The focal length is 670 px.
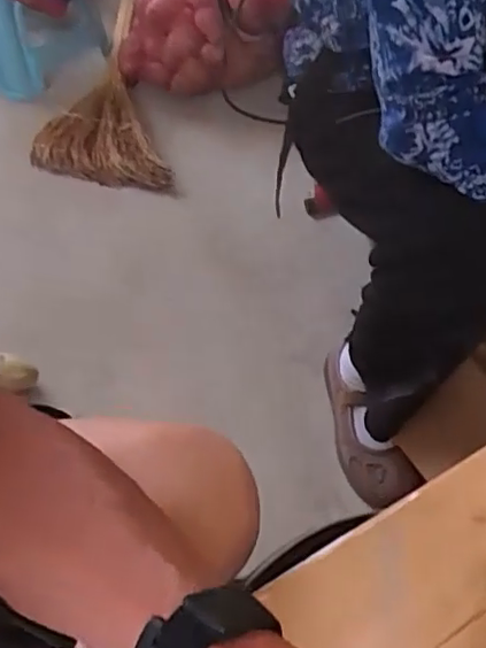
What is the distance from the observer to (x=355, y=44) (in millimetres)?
712

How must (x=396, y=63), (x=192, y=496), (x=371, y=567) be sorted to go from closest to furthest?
(x=192, y=496) < (x=371, y=567) < (x=396, y=63)

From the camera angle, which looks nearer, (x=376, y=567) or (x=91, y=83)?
(x=376, y=567)

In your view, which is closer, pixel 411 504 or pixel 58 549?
pixel 58 549

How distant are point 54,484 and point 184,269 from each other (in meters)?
0.81

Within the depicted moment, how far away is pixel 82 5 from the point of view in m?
1.45

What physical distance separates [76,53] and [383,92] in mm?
1047

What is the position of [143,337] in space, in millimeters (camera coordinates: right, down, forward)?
(-162, 20, 1103)

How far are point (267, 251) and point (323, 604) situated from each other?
794 mm

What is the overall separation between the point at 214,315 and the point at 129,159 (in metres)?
0.35

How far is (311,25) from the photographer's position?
73.6 cm

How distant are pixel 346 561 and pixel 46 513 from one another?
193 millimetres

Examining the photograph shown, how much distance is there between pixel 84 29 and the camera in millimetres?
1402

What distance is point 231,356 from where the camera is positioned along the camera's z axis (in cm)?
108.9

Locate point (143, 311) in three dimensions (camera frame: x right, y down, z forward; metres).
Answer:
(-0.163, -0.021, 1.105)

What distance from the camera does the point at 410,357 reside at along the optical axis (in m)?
0.69

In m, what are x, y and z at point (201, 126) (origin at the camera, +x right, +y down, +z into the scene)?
(-0.084, -0.405, 1.362)

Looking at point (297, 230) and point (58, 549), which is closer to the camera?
point (58, 549)

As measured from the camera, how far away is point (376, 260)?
0.67 m

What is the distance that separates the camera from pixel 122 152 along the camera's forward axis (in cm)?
122.3

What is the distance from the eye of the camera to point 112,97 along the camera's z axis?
1381 mm

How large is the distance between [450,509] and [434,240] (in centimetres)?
27.3

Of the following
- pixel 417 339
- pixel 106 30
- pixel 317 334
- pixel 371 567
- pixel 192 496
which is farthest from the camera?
pixel 106 30
